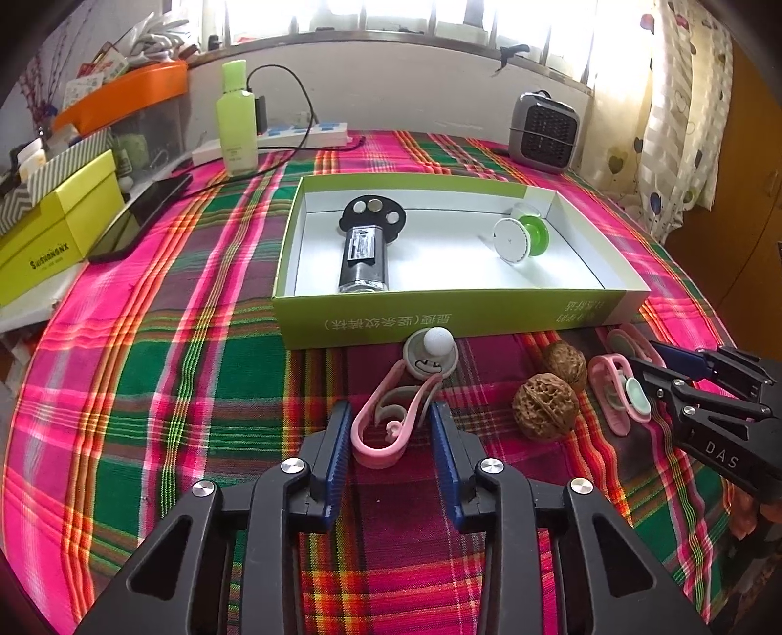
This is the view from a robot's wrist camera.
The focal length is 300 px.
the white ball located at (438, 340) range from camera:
13 cm.
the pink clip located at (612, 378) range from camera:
13 cm.
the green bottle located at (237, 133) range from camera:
27 cm.
